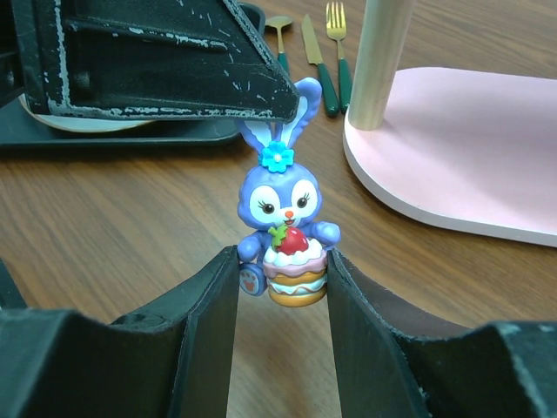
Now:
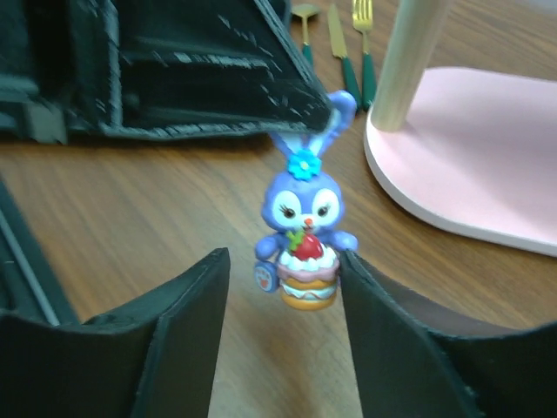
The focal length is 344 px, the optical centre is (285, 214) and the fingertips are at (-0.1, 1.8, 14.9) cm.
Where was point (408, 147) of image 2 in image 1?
[388, 145]
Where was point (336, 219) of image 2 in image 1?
[316, 208]
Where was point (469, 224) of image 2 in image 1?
[455, 216]
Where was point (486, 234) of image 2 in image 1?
[472, 226]
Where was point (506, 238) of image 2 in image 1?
[494, 229]
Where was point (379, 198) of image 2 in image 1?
[361, 198]
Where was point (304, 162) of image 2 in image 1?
[276, 154]
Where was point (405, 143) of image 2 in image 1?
[384, 140]
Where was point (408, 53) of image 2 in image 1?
[379, 49]
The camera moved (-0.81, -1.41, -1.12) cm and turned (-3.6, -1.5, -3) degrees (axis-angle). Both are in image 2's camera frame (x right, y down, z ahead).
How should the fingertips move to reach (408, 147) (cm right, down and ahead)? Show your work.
In image 1: (388, 145)
Lens distortion: small
With the camera's turn undone = (388, 145) rotated by (3.6, 1.5, 3) degrees = (404, 127)
Disparity in y = 127 - 147 = -20 px
Pixels from centre = 127 - 214 = -87 px
Depth = (focal length * move down - pixels from centre * move ahead) / disparity = (344 * (-1.41) - (-87) * (-1.12)) / (-20) = (-485.04 - 97.44) / (-20) = -582.48 / (-20) = 29.1 cm
Right of the camera = (x - centre x) * depth / focal length = (408 - 285) * 29.1 / 344 = 10.4 cm
Down from the camera = (y - centre y) * depth / focal length = (147 - 214) * 29.1 / 344 = -5.7 cm
From the fingertips = (right, down, depth) - fingertips = (10.4, -5.7, 29.1) - (-0.1, 1.8, 14.9) = (10.5, -7.5, 14.2) cm
Would closing now pinch that exact spot? no
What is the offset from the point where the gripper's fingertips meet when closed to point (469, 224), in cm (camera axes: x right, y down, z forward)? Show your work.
In image 1: (455, 216)
Lens distortion: small
With the camera's turn undone = (455, 216) rotated by (3.6, 1.5, 3) degrees = (467, 204)
Disparity in y = 204 - 224 = -20 px
Pixels from centre = 204 - 214 = -10 px
Depth = (focal length * move down - pixels from centre * move ahead) / disparity = (344 * (-1.41) - (-10) * (-1.12)) / (-20) = (-485.04 - 11.2) / (-20) = -496.24 / (-20) = 24.8 cm
Right of the camera = (x - centre x) * depth / focal length = (469 - 285) * 24.8 / 344 = 13.3 cm
Down from the camera = (y - centre y) * depth / focal length = (224 - 214) * 24.8 / 344 = 0.7 cm
From the fingertips = (right, down, depth) - fingertips = (13.3, 0.7, 24.8) - (-0.1, 1.8, 14.9) = (13.4, -1.1, 9.9) cm
Would closing now pinch that exact spot? no
